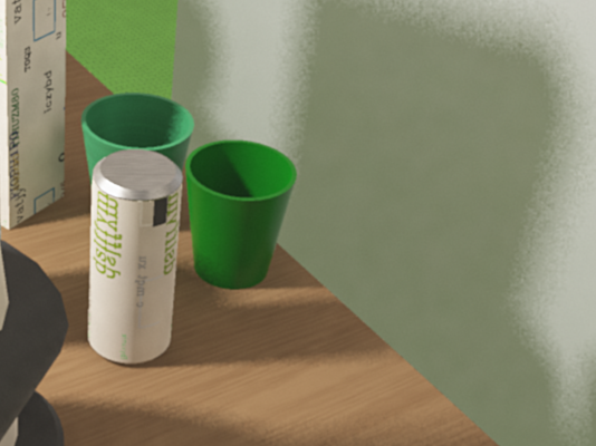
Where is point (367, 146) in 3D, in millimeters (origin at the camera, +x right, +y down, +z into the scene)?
(76, -83, 1414)

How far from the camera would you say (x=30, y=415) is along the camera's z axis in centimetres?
73.0

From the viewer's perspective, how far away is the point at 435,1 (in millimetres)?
1264

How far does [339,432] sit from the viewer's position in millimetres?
798

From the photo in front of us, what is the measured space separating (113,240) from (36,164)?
0.600 ft

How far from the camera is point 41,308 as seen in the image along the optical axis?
0.683 meters

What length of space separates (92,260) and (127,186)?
6.7 centimetres

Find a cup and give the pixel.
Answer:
[237, 223]

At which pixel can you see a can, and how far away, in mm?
[133, 254], 772 mm

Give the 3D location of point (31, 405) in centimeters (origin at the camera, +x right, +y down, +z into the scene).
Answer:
(-15.2, 10.4, 73.6)

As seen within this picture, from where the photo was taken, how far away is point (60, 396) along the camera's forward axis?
0.795m

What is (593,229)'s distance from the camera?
117.3cm

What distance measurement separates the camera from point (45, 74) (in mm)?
893

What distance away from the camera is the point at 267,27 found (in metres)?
1.511
